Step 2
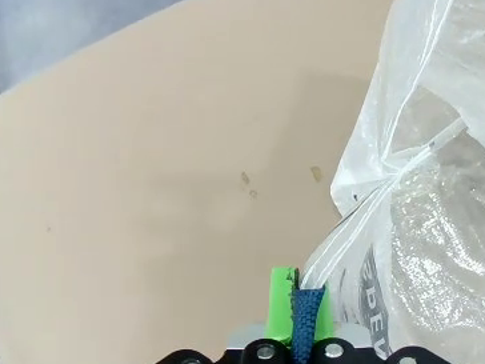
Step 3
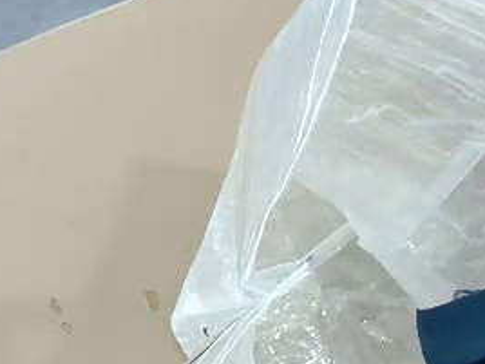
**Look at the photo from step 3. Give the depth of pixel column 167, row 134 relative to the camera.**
About 40.8 centimeters.

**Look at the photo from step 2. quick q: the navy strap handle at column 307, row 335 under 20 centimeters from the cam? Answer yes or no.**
Yes.

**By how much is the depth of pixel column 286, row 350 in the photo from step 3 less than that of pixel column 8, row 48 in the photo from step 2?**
111.0 centimeters.

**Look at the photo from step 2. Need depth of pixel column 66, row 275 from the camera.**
About 41.9 centimeters.

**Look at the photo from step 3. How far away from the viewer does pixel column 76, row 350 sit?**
About 36.9 centimeters.

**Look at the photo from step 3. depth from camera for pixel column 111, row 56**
About 41.5 centimeters.

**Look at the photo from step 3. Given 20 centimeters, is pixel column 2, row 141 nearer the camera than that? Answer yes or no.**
No.

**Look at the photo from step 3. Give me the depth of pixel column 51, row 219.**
About 38.5 centimeters.

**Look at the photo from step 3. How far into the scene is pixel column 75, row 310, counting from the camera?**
About 37.4 centimeters.

